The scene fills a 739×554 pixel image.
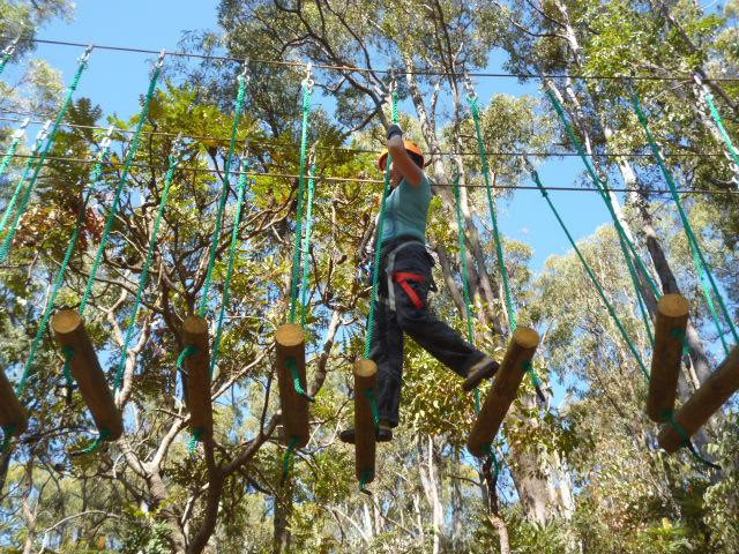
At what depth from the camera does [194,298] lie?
5410mm

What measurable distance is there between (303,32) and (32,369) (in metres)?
6.90

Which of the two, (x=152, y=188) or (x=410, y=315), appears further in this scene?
(x=152, y=188)

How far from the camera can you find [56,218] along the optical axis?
5.69 m

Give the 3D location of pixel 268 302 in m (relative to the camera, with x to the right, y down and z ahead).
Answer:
(-1.03, 0.26, 6.79)

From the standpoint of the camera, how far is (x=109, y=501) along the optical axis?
51.6ft

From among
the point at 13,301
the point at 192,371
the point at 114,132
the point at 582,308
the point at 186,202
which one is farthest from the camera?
the point at 582,308

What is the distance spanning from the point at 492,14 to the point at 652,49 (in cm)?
415

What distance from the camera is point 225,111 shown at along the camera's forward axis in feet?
34.7

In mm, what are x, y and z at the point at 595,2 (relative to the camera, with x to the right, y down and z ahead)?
(3440, -4179, 10188)

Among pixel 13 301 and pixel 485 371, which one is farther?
pixel 13 301

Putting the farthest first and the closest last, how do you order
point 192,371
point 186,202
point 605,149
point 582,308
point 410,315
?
point 582,308 > point 605,149 > point 186,202 > point 410,315 > point 192,371

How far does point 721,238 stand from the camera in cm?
1612

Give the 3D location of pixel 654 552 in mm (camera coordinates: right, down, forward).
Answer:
(3010, 2912, 7070)

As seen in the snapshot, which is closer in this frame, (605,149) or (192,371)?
(192,371)

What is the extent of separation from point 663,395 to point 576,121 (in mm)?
10712

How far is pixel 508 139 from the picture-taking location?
13266 millimetres

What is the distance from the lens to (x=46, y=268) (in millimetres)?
10086

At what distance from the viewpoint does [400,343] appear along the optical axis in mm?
3084

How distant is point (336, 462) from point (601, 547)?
3.40m

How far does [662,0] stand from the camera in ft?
29.6

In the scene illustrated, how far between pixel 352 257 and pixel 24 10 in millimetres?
9668

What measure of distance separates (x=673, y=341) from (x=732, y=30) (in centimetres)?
1389
